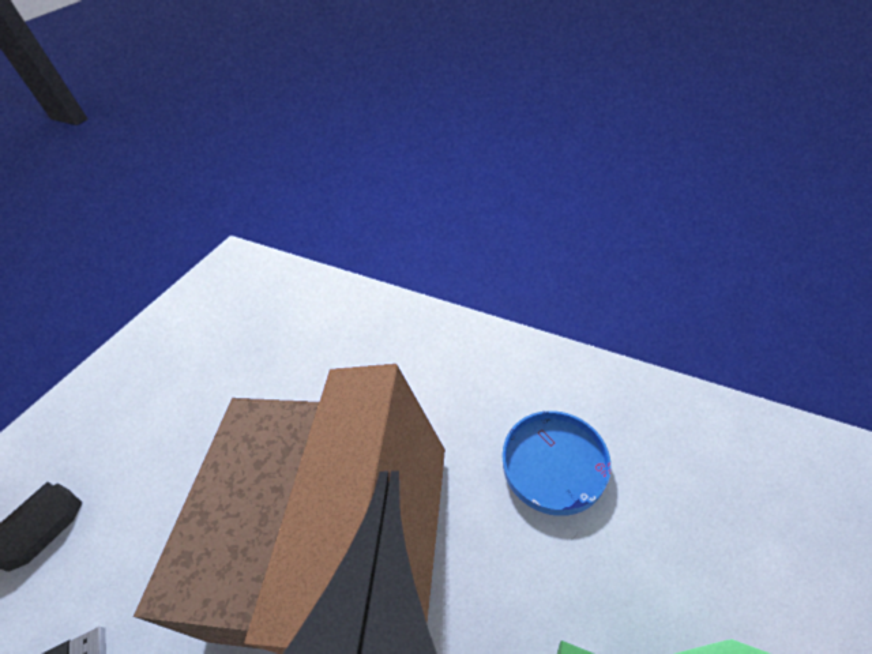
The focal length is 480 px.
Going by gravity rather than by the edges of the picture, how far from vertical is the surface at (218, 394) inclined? approx. 90°
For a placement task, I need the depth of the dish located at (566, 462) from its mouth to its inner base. approx. 0.6 centimetres
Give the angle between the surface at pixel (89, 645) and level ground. approx. 0°
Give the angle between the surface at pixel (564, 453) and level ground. approx. 0°
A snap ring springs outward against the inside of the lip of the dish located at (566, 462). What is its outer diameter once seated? approx. 4.8 centimetres
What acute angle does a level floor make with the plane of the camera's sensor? approx. 41°
